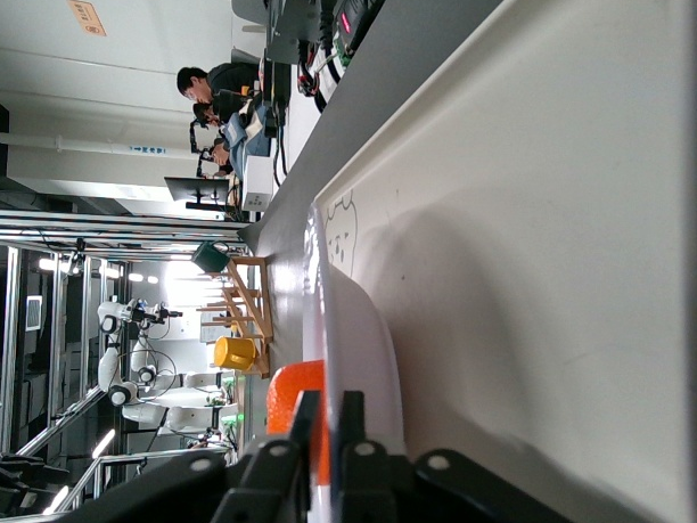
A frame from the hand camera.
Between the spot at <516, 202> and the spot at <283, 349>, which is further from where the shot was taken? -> spot at <283, 349>
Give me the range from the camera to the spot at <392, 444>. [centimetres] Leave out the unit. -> 13.2
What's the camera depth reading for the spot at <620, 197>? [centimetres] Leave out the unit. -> 10.6
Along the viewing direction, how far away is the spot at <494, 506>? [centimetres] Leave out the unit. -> 9.3
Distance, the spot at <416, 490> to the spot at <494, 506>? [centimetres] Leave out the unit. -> 2.1
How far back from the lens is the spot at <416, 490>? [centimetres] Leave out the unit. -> 10.7
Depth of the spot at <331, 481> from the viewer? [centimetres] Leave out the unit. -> 11.9
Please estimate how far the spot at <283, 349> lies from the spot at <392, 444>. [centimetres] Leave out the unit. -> 63.0
